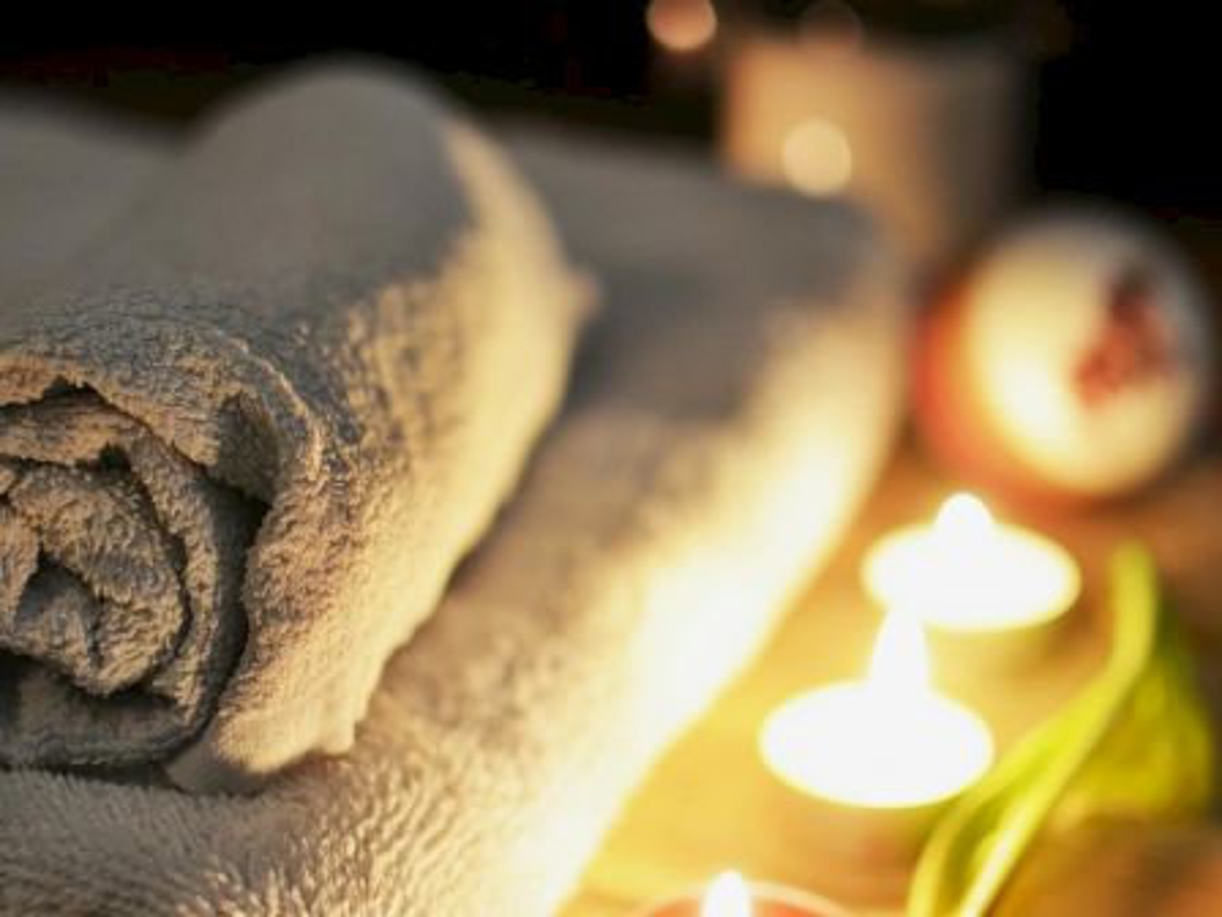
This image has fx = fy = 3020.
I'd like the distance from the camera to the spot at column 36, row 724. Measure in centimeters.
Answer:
The depth is 42.2 centimeters.
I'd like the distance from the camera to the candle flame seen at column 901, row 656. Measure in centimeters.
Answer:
The depth is 49.5 centimeters.
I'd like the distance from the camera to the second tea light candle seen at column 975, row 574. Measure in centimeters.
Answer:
The depth is 54.9 centimeters.
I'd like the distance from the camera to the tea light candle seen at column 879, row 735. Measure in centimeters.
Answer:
The depth is 49.7 centimeters.
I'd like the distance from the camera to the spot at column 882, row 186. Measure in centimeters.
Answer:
The depth is 71.0 centimeters.
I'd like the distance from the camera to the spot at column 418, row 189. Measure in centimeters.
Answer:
The depth is 49.0 centimeters.
